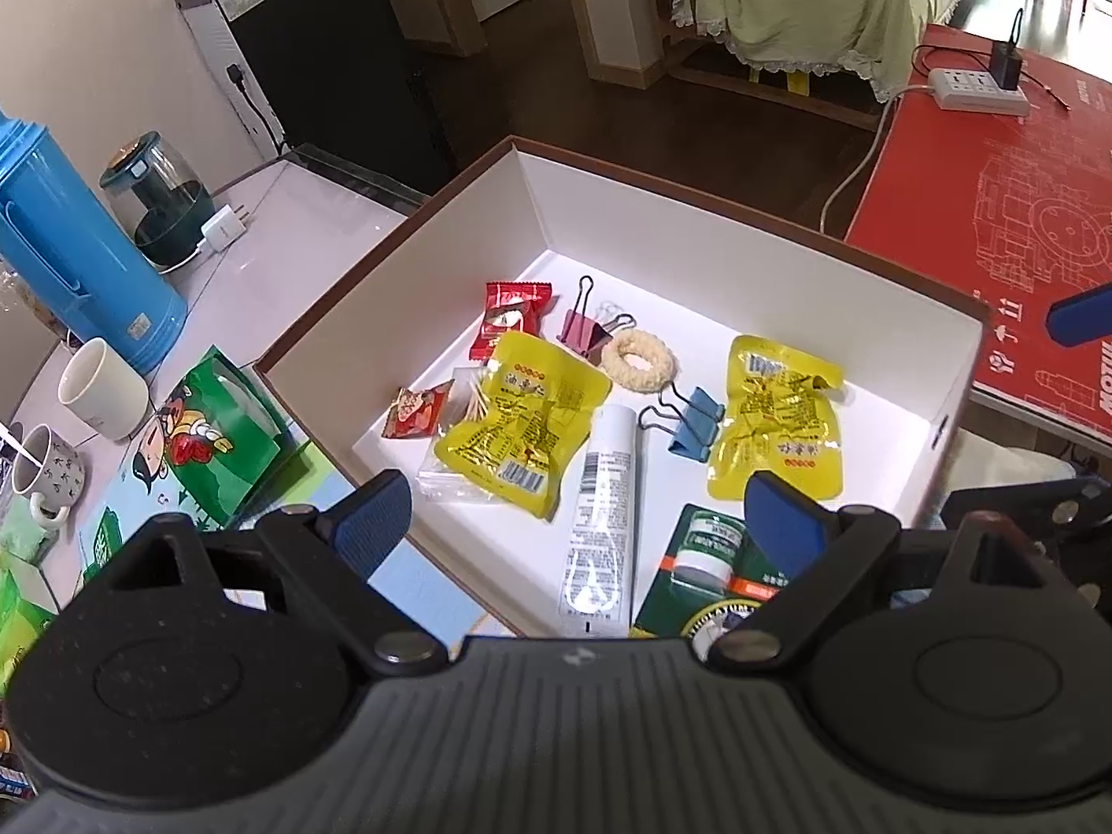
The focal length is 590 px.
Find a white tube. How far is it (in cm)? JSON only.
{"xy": [606, 512], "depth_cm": 32.4}
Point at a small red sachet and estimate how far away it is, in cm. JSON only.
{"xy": [412, 412], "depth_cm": 38.5}
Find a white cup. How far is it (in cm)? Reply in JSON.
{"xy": [104, 378], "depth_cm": 43.3}
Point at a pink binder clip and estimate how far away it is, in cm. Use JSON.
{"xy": [586, 327], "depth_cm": 40.7}
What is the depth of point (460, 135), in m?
2.109
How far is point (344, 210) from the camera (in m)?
0.623
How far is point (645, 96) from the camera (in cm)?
204.3
